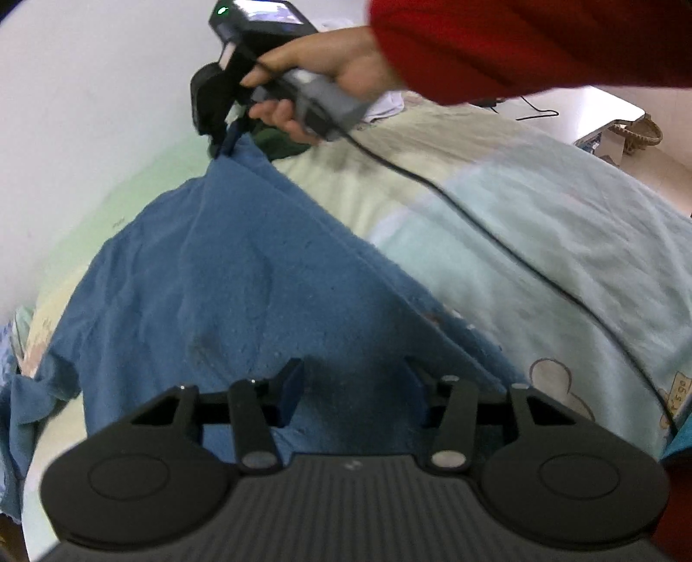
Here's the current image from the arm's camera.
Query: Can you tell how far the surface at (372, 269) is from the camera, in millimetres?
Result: Maybe 185mm.
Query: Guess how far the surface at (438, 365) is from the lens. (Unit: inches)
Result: I'd say 5.7in.
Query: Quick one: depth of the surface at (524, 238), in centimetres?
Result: I'd estimate 20.9cm.
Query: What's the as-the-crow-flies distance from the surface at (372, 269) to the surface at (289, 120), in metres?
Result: It comes to 0.145m.
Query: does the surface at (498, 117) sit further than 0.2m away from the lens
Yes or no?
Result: yes
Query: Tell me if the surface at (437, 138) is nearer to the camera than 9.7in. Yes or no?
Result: no
